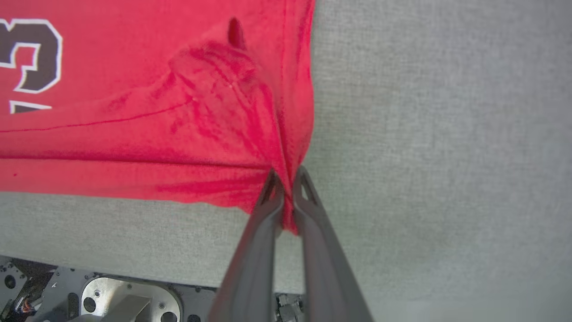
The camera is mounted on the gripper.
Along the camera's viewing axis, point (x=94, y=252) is 15.2 centimetres out.
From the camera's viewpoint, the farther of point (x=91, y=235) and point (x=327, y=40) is point (x=91, y=235).
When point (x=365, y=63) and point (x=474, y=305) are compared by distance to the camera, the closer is point (x=365, y=63).
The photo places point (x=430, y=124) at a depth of 13.3 centimetres.
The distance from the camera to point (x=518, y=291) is 15.0 centimetres.
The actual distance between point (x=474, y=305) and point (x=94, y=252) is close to 28.1 centimetres.
